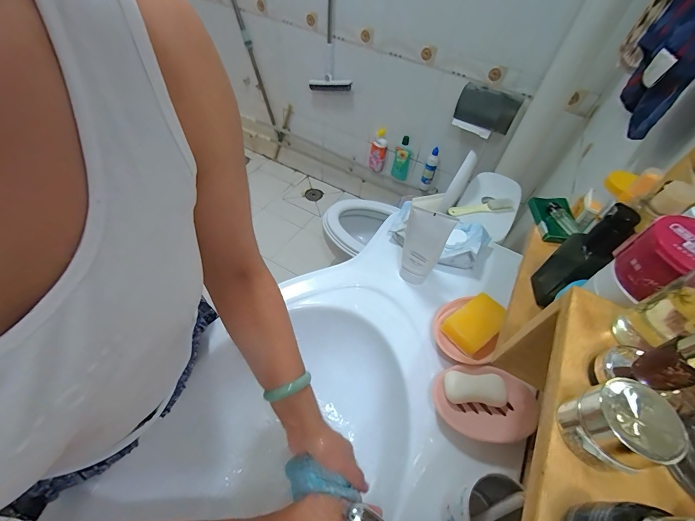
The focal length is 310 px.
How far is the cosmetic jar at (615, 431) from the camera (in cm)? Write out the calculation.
Edge pixels: (558, 425), (684, 425)
True span: about 7.0 cm
Apparent span = 684 - 558 = 126 px
Distance = focal length * true span / apparent span = 310 * 7.0 / 126 = 17.2 cm
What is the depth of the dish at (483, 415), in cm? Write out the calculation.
Edge pixels: (433, 404), (538, 404)
True span: about 16.0 cm
Apparent span = 538 - 433 = 105 px
Distance = focal length * true span / apparent span = 310 * 16.0 / 105 = 47.2 cm
